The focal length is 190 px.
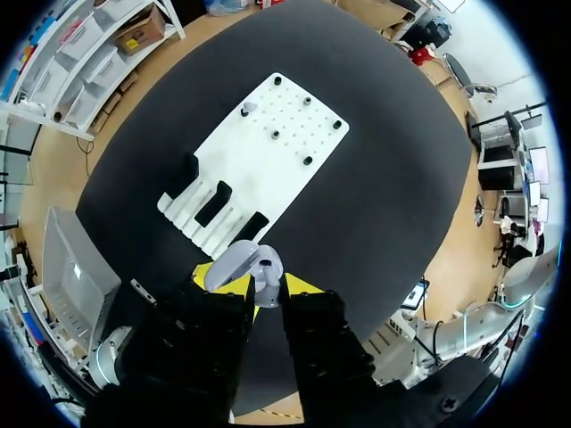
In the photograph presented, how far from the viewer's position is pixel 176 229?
26.6cm

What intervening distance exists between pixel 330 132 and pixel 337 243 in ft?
0.574

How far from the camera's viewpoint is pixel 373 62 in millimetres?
279

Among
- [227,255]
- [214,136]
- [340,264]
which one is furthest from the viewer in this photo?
[340,264]

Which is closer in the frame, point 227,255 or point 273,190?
point 227,255

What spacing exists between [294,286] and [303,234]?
7.34 inches

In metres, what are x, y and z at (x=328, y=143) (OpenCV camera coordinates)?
(0.083, -0.100, 0.270)

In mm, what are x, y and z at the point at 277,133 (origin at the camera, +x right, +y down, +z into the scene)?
(5, -107, 256)

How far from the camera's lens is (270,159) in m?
0.265

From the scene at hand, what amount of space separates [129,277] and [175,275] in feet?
0.366

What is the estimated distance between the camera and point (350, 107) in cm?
27.7

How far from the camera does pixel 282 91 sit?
26.3 centimetres

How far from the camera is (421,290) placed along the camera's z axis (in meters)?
0.728

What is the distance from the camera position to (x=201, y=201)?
25.9 centimetres

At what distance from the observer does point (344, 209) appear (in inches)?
11.02

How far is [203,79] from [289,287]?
344 mm

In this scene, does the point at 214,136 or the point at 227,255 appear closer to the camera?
the point at 227,255

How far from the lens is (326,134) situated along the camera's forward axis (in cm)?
26.9

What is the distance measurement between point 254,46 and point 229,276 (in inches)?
15.19

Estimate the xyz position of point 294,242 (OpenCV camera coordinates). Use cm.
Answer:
(3.0, 5.2, 27.6)

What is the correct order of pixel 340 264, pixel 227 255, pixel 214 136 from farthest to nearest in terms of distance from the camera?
pixel 340 264 > pixel 214 136 > pixel 227 255

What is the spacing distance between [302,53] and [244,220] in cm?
32.7

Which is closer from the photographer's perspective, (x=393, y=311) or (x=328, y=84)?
(x=328, y=84)
